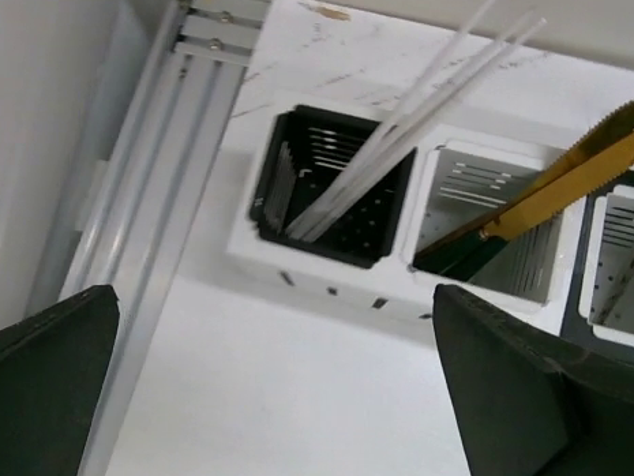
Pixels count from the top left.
The range from the camera to the spot at [356, 322] is 0.418 metres.
The scene depth at the metal rail at [143, 184] is 0.475 metres.
The segment joining the metal rail at [143, 184] and the gold knife at [561, 184] has a length of 0.341 metres.
From the viewpoint of this photo, the gold knife at [561, 184] is 0.291 metres away.
Looking through the camera, the spot at [458, 122] is about 0.452 metres away.
Comparing the spot at [89, 374] and the spot at [124, 217], the more distant object is the spot at [124, 217].
Depth-wise, of the spot at [107, 379] and the spot at [471, 306], the nearer is the spot at [471, 306].
